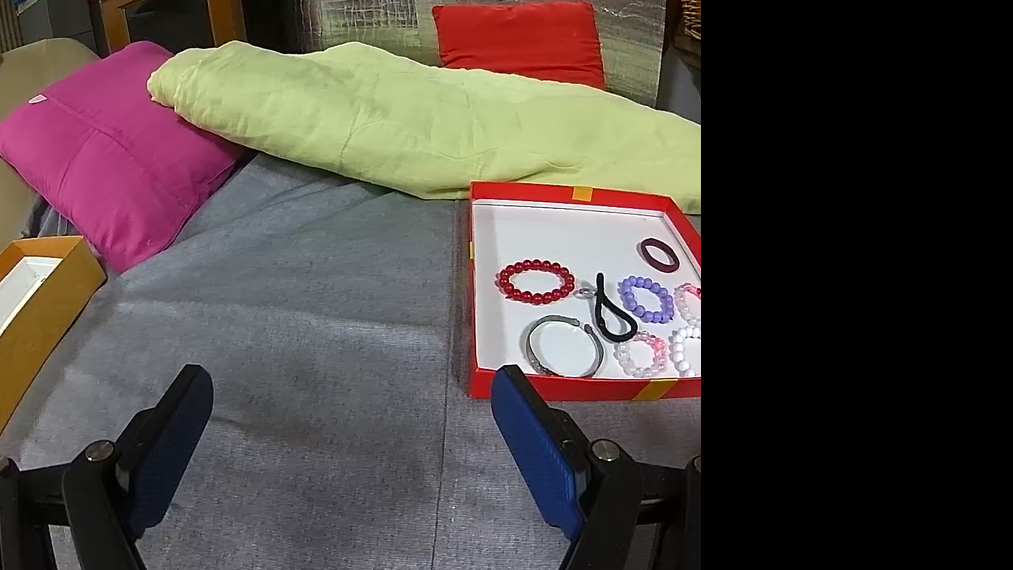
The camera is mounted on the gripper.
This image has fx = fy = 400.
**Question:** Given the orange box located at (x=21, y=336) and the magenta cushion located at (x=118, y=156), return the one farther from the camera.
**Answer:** The magenta cushion.

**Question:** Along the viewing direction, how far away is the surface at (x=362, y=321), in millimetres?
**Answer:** Approximately 322 mm.

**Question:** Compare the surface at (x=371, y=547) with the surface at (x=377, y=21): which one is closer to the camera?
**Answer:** The surface at (x=371, y=547).

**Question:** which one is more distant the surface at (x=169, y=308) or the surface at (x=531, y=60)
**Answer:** The surface at (x=531, y=60).

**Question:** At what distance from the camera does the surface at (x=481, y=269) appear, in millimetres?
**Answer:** Approximately 347 mm.

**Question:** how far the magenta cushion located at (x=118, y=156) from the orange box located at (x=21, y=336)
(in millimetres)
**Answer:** Approximately 257 mm.

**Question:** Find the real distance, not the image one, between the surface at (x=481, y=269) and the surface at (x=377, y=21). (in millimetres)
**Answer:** Approximately 843 mm.

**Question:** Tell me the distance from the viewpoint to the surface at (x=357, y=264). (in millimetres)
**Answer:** Approximately 378 mm.

